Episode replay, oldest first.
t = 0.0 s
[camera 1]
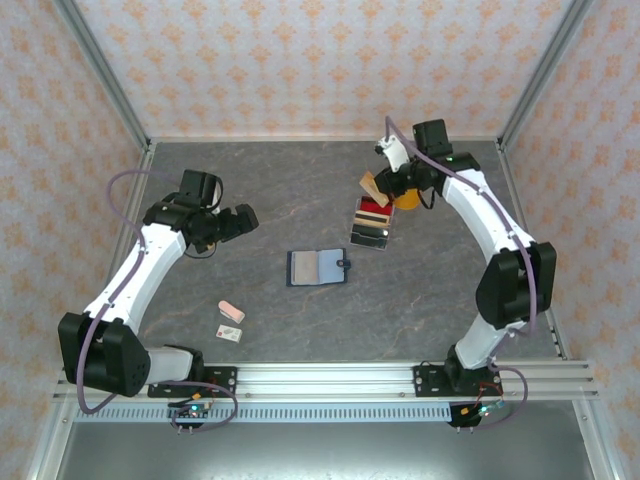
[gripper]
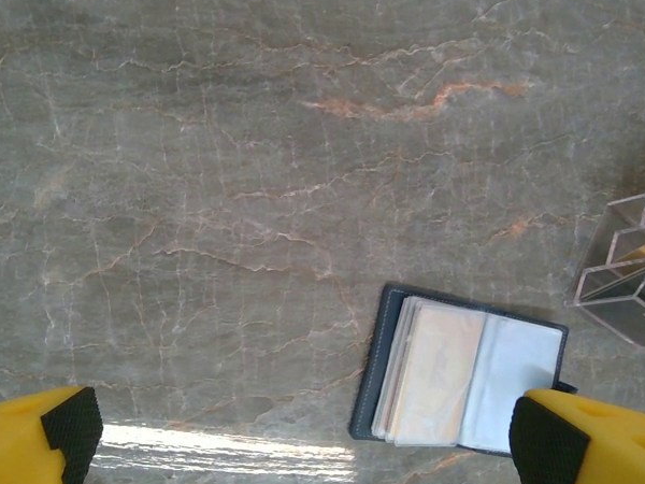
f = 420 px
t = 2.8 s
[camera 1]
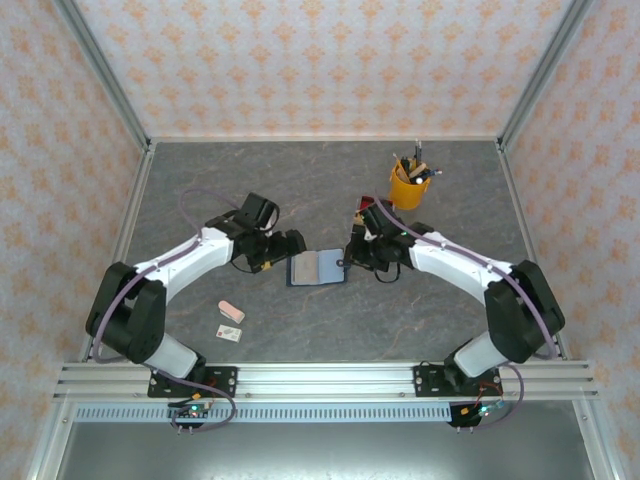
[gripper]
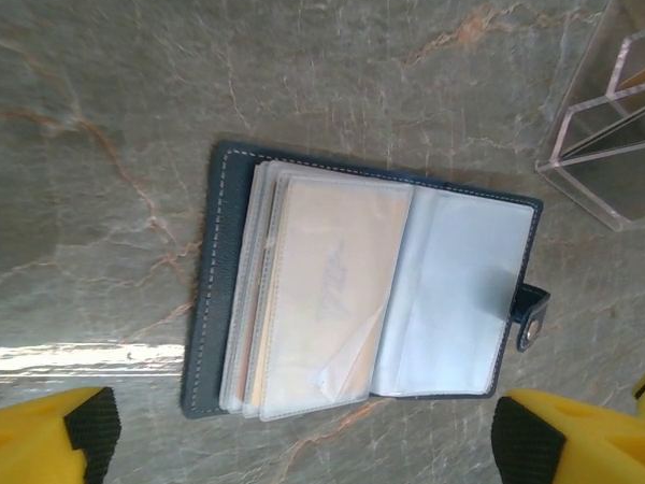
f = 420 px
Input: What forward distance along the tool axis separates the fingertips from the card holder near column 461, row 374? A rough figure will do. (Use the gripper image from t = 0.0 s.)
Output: about 16 cm
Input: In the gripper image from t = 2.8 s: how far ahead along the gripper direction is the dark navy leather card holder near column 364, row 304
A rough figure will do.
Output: about 8 cm
